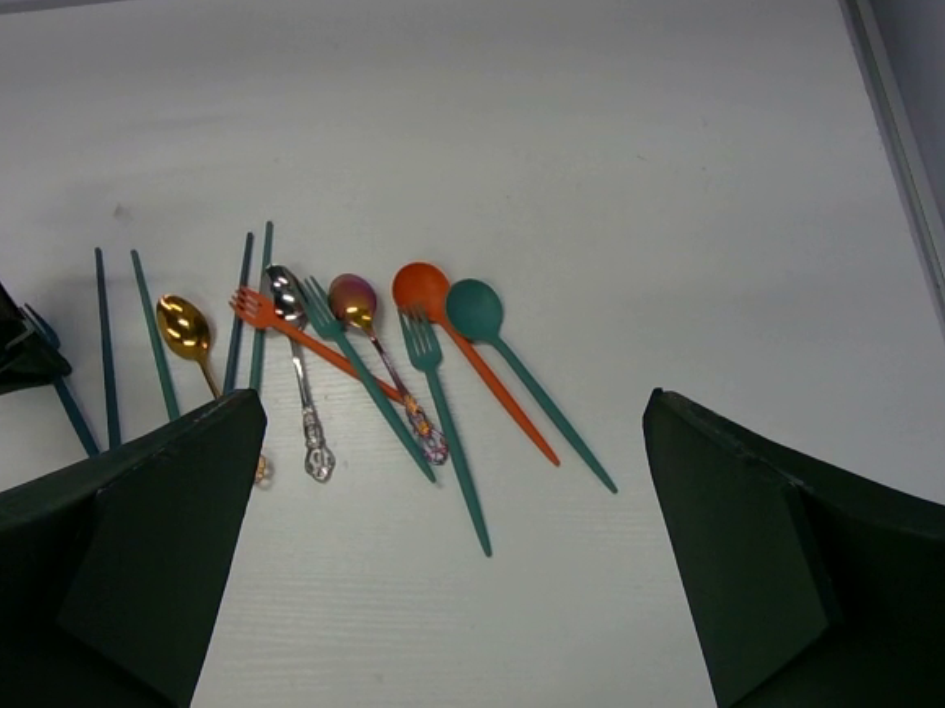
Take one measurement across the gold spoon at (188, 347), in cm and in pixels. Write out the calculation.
Actual size ≈ 2.8 cm
Edges: (175, 354), (210, 336)
Apparent size = √((210 - 175)² + (354 - 336)²) = 39 px
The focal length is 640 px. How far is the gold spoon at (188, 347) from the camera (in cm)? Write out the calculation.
Distance = focal length · actual size / apparent size = 640 · 2.8 / 39 = 45.9 cm
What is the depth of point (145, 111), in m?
0.583
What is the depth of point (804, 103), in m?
0.494
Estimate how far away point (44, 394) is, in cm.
48.5
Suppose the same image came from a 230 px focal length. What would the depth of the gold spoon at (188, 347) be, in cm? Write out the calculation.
Distance = focal length · actual size / apparent size = 230 · 2.8 / 39 = 16.5 cm
